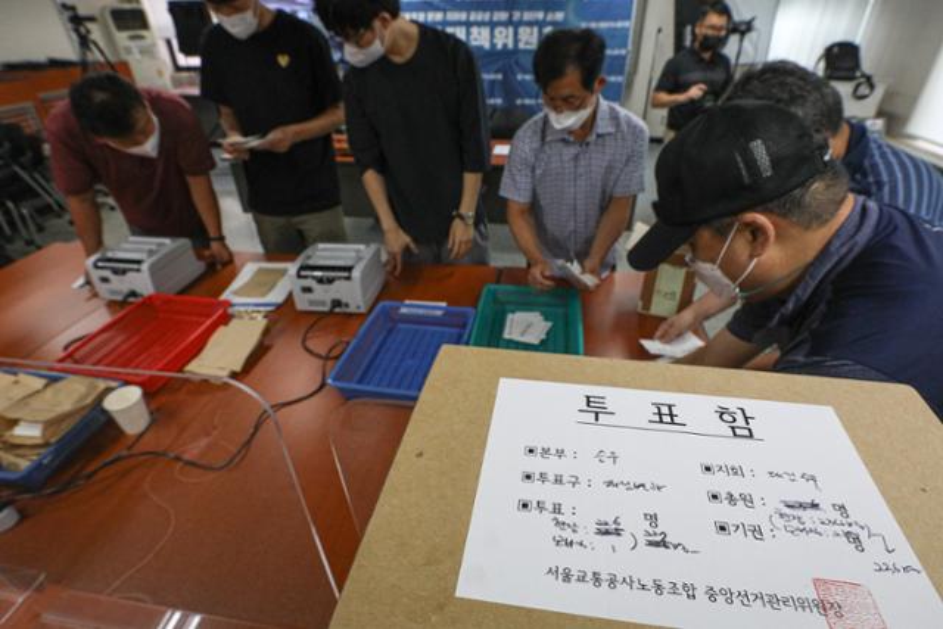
Prompt: i need the depth for the blue plastic tray at x=398, y=349
In millimeters, please. Number only.
Response: 1157

Prompt: What is the distance between the green plastic tray at x=531, y=302 and the blue plastic tray at x=398, y=349, measured point to point, in millimeters? Number only.
Response: 334

Prompt: how far apart the red plastic tray at x=151, y=338 and the black baseball cap at x=725, y=171
In millimeters, please. Number only.
Response: 1164

Prompt: Where along the depth axis is the red plastic tray at x=151, y=338, counting from the camera, in millimeters? Number only.
Response: 1197

